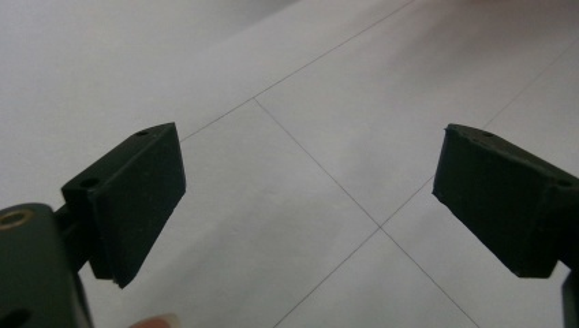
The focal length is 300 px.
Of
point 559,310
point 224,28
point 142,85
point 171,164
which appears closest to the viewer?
point 171,164

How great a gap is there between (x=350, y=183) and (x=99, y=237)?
4.04 inches

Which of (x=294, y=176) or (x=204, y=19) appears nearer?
(x=294, y=176)

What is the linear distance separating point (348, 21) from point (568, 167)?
5.70 inches

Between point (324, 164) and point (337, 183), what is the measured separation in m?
0.011

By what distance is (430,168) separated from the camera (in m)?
0.142

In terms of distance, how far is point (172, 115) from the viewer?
153 millimetres

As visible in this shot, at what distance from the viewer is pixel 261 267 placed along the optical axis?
0.389ft

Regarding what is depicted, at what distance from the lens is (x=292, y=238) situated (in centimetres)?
12.5

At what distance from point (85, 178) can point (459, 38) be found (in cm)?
21.5

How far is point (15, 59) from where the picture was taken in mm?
168

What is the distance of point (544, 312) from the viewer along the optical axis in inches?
4.47

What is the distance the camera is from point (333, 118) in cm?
15.5

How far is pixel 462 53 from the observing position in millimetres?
182

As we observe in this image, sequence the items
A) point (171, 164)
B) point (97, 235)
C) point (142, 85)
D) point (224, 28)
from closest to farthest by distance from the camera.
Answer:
point (97, 235) < point (171, 164) < point (142, 85) < point (224, 28)

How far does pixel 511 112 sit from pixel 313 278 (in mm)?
141

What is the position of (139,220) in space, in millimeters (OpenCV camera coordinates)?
(-36, 14, 72)

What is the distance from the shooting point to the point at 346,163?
143 mm

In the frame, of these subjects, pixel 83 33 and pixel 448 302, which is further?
pixel 83 33

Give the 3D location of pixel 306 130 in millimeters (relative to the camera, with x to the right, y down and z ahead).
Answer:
(9, -17, 151)

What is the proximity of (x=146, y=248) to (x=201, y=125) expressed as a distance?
87mm

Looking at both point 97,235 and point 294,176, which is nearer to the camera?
point 97,235

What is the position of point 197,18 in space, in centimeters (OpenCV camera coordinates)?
(-5.8, -9.3, 18.9)
